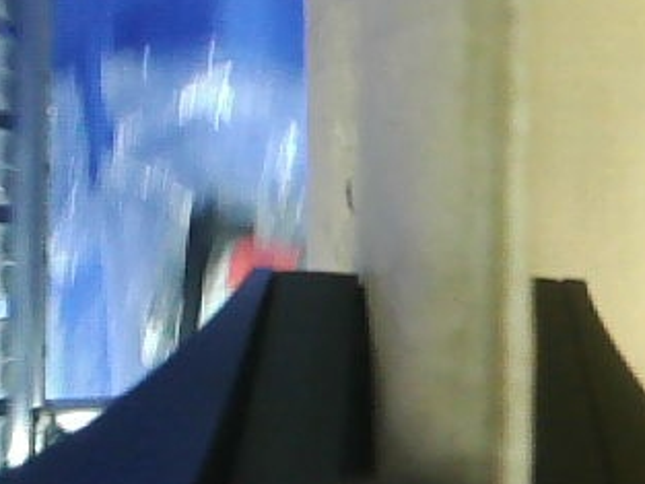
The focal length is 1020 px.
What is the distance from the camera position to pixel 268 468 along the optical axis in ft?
0.281

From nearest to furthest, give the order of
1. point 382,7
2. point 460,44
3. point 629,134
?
point 460,44 < point 382,7 < point 629,134

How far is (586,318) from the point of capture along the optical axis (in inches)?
4.10

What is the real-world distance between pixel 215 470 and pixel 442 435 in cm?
1.9

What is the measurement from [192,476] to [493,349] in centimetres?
2.4

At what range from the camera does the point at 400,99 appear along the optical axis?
95mm

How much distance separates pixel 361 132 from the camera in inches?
4.57

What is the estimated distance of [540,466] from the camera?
0.083 meters

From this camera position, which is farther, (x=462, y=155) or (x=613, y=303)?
(x=613, y=303)

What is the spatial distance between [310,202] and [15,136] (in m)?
0.238

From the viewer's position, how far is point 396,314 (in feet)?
0.317

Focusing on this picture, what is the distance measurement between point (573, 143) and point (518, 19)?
0.827 feet

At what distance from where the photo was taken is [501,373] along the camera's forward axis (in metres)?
0.080

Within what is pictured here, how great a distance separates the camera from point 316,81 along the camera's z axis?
177mm

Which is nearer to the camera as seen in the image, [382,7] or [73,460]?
[73,460]

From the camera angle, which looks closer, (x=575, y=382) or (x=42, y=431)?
(x=575, y=382)

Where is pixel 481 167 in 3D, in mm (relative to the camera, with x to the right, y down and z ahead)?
(12, -6, 79)

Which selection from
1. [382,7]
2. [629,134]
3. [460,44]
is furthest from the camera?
[629,134]

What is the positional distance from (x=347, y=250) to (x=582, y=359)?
4.0cm

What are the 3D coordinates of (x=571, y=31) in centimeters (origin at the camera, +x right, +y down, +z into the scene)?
(8.0, -6.7, 31.7)

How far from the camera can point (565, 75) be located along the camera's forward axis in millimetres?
319

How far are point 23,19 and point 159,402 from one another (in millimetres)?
350

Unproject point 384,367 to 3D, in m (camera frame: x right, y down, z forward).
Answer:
(0.006, 0.012, 0.099)
